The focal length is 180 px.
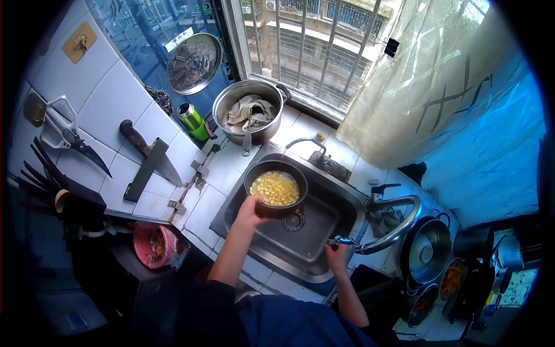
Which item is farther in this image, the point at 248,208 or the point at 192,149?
the point at 192,149

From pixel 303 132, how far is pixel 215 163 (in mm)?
373

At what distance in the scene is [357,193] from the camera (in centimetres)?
63.6

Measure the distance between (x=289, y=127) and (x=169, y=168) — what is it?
48.5 cm

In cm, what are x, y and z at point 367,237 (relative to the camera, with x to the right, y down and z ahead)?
(32.2, 21.9, 58.4)

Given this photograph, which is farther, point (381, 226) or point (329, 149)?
point (329, 149)

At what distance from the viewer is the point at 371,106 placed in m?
0.403

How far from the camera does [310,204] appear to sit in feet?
2.720

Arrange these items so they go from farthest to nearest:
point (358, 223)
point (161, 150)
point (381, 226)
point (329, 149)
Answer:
point (329, 149), point (358, 223), point (381, 226), point (161, 150)

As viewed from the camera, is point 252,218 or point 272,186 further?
point 272,186

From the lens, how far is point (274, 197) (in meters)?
0.609

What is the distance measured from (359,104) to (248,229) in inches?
17.42

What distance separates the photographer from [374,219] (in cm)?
59.6

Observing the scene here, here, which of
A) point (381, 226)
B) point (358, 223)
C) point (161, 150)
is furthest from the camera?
point (358, 223)

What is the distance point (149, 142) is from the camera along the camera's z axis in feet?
1.208

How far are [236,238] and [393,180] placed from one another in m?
0.648

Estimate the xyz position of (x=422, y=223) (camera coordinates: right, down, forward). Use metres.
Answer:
(0.527, 0.165, 0.489)

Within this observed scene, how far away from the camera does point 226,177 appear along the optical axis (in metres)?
0.660

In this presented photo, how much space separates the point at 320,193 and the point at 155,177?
68.6cm

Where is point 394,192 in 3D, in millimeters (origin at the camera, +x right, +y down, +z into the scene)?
(481, 57, 642)

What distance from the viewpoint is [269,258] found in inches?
22.97

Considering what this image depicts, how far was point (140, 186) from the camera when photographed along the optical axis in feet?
1.320

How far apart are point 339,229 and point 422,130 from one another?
0.604m
